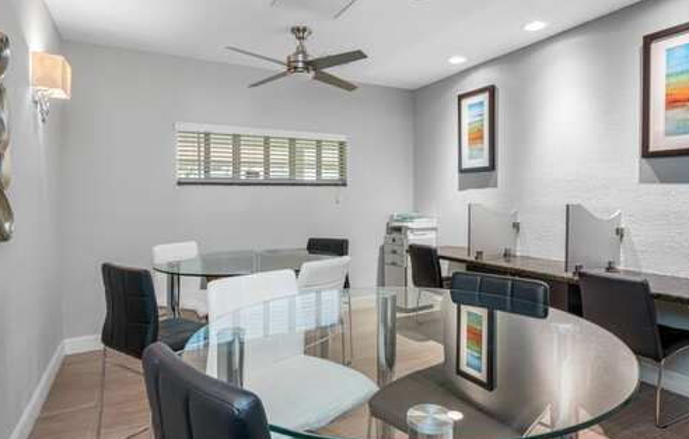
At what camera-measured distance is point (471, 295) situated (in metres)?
2.43

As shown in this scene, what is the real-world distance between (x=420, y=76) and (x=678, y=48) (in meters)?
2.47

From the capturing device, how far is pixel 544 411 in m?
1.20

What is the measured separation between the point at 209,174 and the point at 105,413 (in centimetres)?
217

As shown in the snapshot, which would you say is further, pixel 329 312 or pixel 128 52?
pixel 128 52

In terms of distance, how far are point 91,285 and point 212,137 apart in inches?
63.3

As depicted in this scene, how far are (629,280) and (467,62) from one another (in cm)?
265

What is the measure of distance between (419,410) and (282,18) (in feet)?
9.48

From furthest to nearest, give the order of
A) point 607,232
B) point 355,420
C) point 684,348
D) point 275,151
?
point 275,151 → point 607,232 → point 684,348 → point 355,420

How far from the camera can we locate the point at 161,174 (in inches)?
159

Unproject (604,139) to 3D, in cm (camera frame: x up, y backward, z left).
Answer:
(58, -305, -186)

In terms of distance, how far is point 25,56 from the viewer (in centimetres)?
251

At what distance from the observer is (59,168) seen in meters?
3.61

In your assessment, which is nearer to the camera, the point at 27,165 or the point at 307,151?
the point at 27,165

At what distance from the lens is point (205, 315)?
130 inches

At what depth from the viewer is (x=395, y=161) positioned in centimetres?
517

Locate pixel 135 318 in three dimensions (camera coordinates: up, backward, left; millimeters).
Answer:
(-483, -2289, 1028)

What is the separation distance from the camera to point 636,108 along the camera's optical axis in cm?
283

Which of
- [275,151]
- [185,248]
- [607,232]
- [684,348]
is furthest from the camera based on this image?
[275,151]

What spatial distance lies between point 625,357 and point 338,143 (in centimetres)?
377

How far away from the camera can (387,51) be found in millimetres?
3855

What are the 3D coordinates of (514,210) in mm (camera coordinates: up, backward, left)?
(83, -3814, -1496)

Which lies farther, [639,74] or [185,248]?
[185,248]
